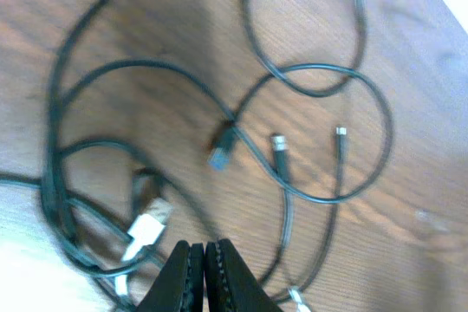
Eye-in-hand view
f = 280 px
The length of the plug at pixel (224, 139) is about 4.0cm.
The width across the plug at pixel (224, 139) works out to 1.7cm.
